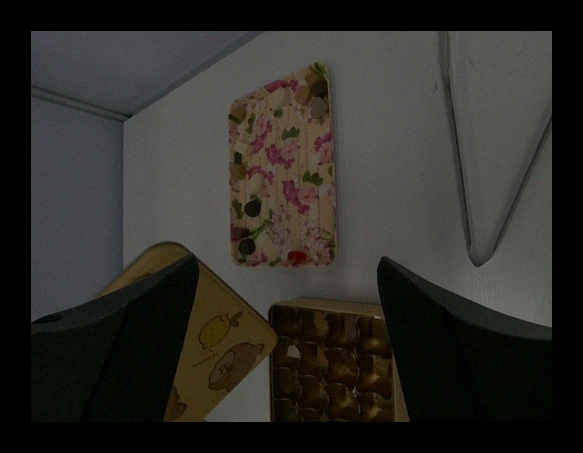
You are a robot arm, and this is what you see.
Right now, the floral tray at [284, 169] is 37 cm from the gripper tips.
